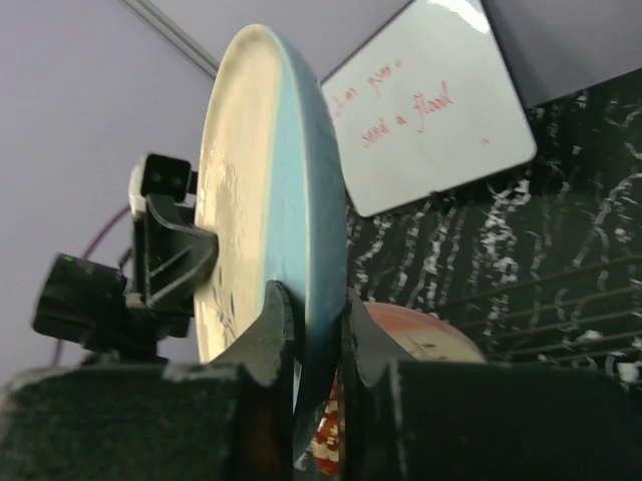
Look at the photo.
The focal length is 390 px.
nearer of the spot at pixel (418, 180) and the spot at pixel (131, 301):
the spot at pixel (131, 301)
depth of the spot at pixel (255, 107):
19.6 centimetres
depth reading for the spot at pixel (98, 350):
35.5 centimetres
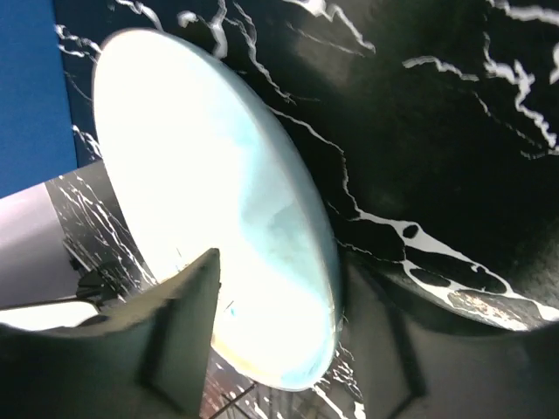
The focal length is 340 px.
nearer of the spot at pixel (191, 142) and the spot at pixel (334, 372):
the spot at pixel (191, 142)
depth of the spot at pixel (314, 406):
24.8 centimetres
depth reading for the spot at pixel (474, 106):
9.0 centimetres
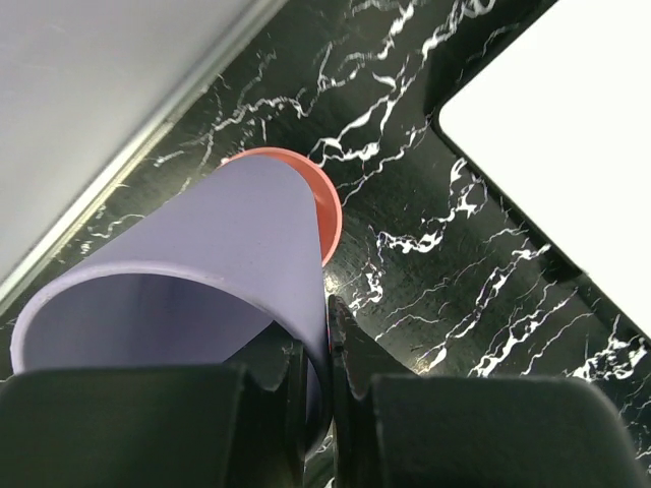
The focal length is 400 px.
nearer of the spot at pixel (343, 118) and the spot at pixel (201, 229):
the spot at pixel (201, 229)
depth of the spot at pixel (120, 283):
13.0 centimetres
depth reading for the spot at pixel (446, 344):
41.3 centimetres
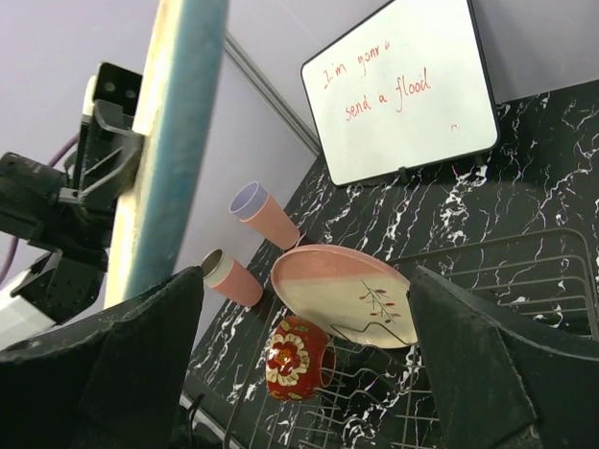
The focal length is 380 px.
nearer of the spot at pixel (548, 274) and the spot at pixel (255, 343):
the spot at pixel (548, 274)
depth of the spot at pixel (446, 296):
10.7 centimetres
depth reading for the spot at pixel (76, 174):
30.0 centimetres
